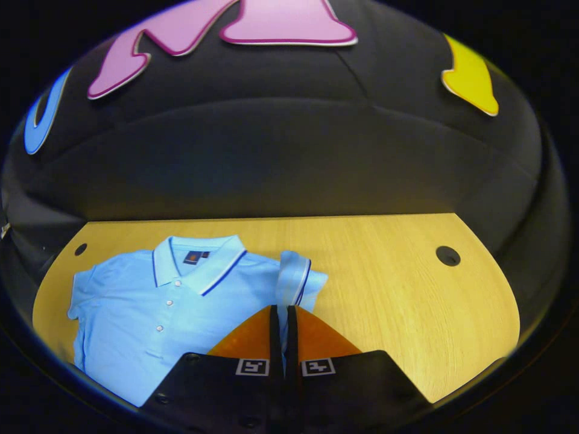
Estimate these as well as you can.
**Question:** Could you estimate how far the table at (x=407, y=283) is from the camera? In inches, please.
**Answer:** About 8.9 inches.

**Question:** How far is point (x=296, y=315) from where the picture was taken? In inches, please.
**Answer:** About 4.5 inches.

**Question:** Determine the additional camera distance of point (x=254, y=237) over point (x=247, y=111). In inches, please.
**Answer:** About 5.3 inches.

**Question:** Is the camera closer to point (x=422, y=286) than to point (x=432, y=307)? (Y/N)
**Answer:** N.

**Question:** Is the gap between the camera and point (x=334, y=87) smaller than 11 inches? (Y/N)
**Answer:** Y.

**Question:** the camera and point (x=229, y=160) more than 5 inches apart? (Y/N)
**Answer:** Y.

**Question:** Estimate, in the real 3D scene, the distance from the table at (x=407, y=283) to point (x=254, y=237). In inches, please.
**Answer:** About 10.3 inches.

